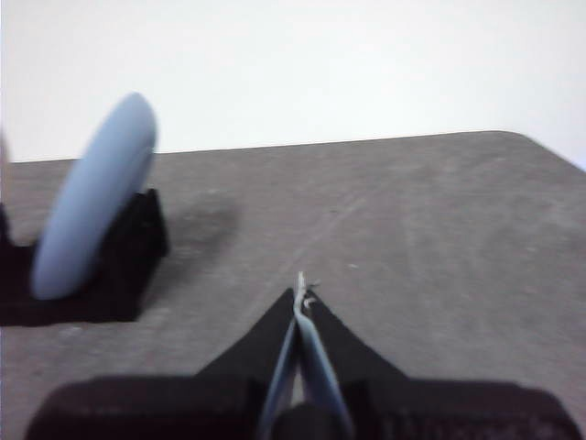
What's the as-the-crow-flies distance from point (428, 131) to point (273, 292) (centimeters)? 53.0 centimetres
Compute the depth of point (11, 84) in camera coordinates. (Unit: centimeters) 69.6 centimetres
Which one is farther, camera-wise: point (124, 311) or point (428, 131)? point (428, 131)
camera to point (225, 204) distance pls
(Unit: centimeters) 56.8 centimetres
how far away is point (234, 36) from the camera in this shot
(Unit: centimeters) 68.5 centimetres
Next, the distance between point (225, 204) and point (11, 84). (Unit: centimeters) 45.5 centimetres
